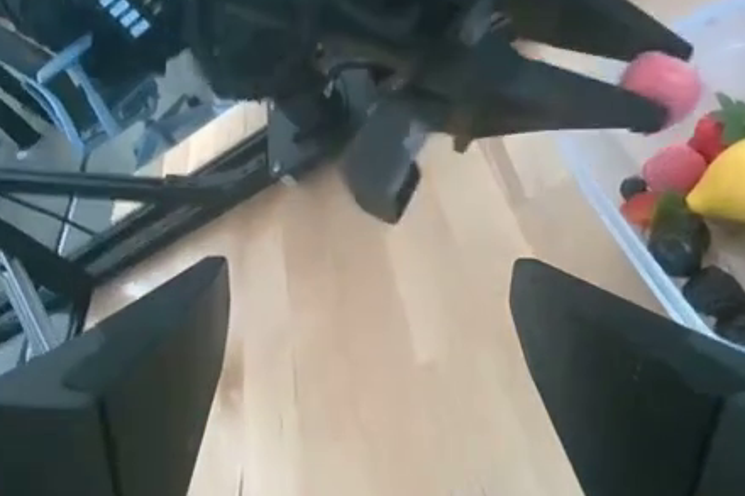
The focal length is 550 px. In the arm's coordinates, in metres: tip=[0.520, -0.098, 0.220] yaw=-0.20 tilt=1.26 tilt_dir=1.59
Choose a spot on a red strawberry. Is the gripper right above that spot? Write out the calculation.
Red strawberry: at (676, 166)
Where the gripper would land: below the picture
Offset right in the picture ≈ 0.092 m
Offset up in the picture ≈ 0.166 m
Picture right, in the arm's axes = (cos(yaw), sin(yaw)) = (cos(-0.20), sin(-0.20)) = (0.980, -0.199)
Picture up, in the arm's axes = (-sin(yaw), cos(yaw)) = (0.199, 0.980)
Move = offset right × picture right + offset up × picture up = 0.092 × (0.980, -0.199) + 0.166 × (0.199, 0.980) = (0.123, 0.144) m
Goal = tip + move = (0.520, -0.098) + (0.123, 0.144) = (0.643, 0.046) m
Distance to move = √(0.123² + 0.144²) = 0.189 m
Lined up (within 0.02 m)? 0.189 ≥ 0.02, so no
